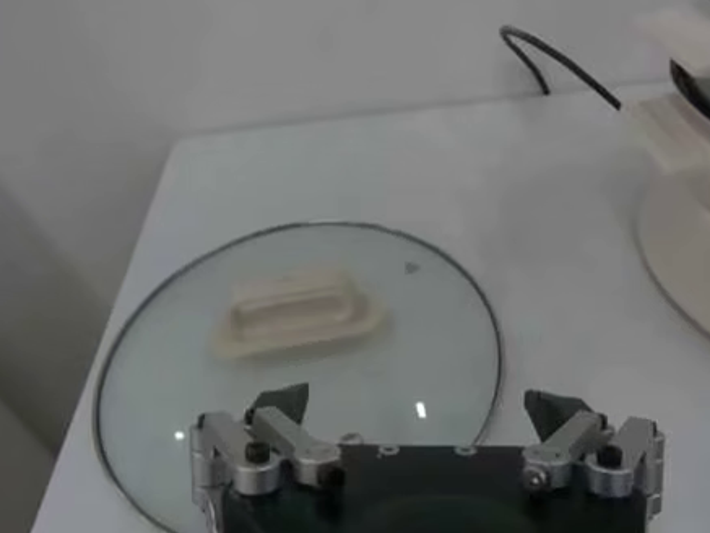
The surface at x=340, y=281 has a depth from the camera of 0.348 meters.
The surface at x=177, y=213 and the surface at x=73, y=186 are 0.214 meters apart.
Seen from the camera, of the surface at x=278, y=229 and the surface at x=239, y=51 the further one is the surface at x=239, y=51.
